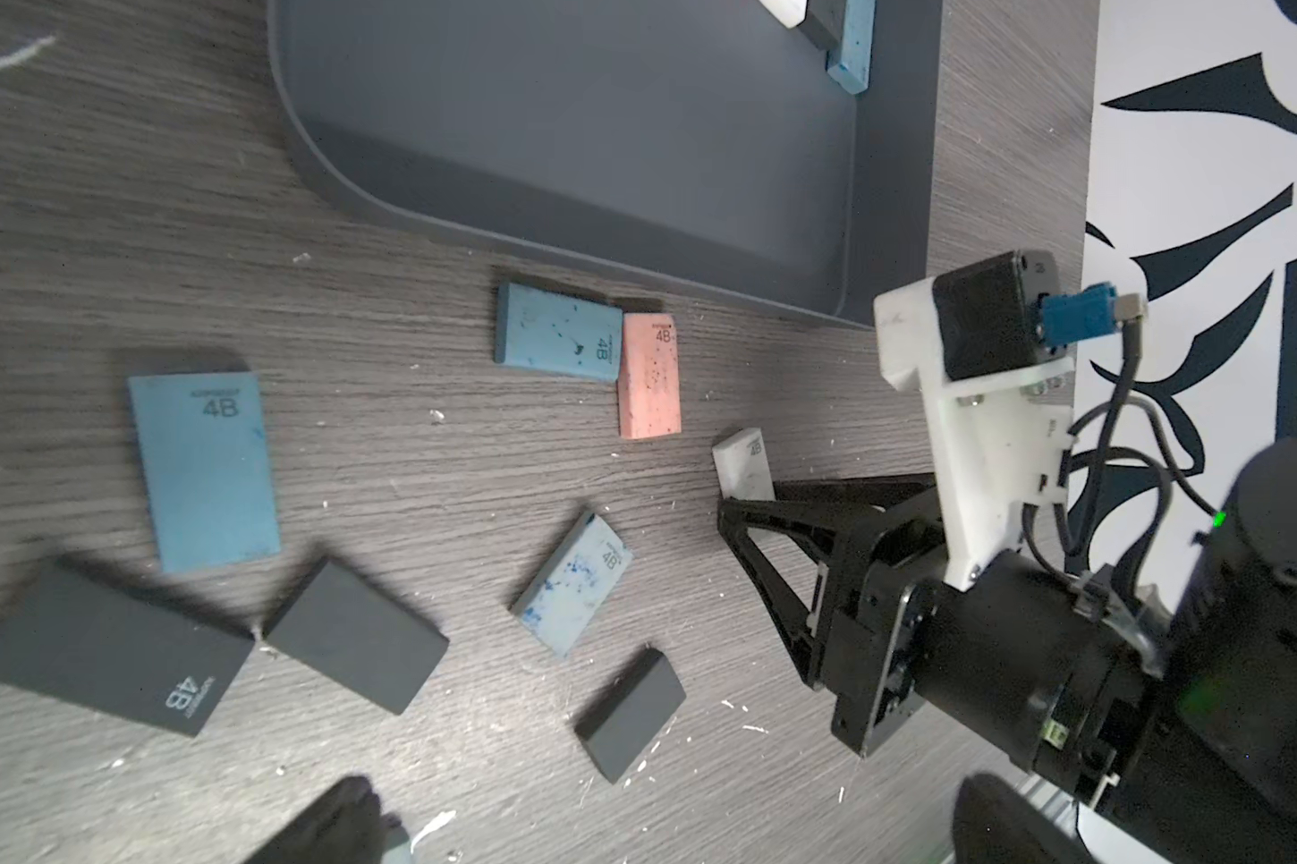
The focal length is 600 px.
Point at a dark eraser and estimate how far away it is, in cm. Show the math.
Position in the image: (339, 626)
Opposite edges: (295, 595), (423, 683)
Span in the image = √((423 - 295)² + (683 - 595)²) = 155 px
Actual span ≈ 4.4 cm
Depth = focal length × actual span / span in the image = 600 × 4.4 / 155 = 17.0 cm
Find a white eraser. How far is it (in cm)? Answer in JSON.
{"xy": [739, 455], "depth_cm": 27.1}
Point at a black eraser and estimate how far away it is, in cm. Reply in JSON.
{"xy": [89, 645], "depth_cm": 13.4}
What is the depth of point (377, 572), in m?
0.18
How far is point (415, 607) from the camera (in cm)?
18.8
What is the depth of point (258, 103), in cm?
15.3
